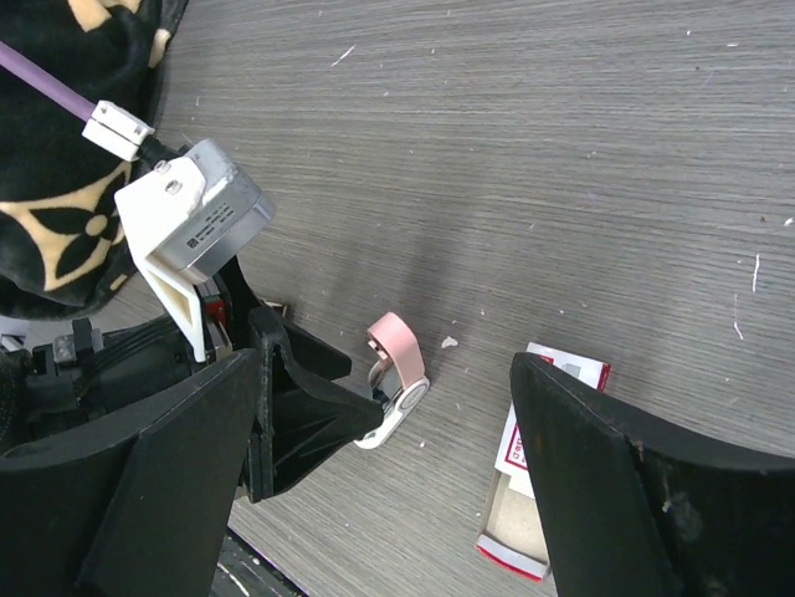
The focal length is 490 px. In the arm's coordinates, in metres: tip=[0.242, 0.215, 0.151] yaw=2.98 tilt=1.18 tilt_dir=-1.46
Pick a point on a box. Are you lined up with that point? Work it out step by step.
Box: pixel (512, 541)
Going straight down, the gripper lands at: (529, 385)
Error right in the image ≈ -0.014 m
Error up in the image ≈ -0.080 m
Image right, in the arm's axes = (cos(yaw), sin(yaw)) = (cos(2.98), sin(2.98)) = (-0.987, 0.161)
Image up, in the arm's axes = (-sin(yaw), cos(yaw)) = (-0.161, -0.987)
Move = error right × image right + error up × image up = -0.014 × (-0.987, 0.161) + (-0.080) × (-0.161, -0.987) = (0.027, 0.077) m
Goal = tip + move = (0.242, 0.215) + (0.027, 0.077) = (0.269, 0.292) m
Distance to move = √(0.027² + 0.077²) = 0.082 m
Lined up (within 0.02 m)? 0.082 ≥ 0.02, so no
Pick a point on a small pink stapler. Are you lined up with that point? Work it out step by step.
Small pink stapler: pixel (399, 382)
Going straight down, the gripper lands at: (529, 385)
Error right in the image ≈ -0.069 m
Error up in the image ≈ 0.003 m
Image right, in the arm's axes = (cos(yaw), sin(yaw)) = (cos(2.98), sin(2.98)) = (-0.987, 0.161)
Image up, in the arm's axes = (-sin(yaw), cos(yaw)) = (-0.161, -0.987)
Move = error right × image right + error up × image up = -0.069 × (-0.987, 0.161) + 0.003 × (-0.161, -0.987) = (0.068, -0.014) m
Goal = tip + move = (0.242, 0.215) + (0.068, -0.014) = (0.310, 0.201) m
Distance to move = √(0.068² + (-0.014)²) = 0.069 m
Lined up (within 0.02 m)? 0.069 ≥ 0.02, so no
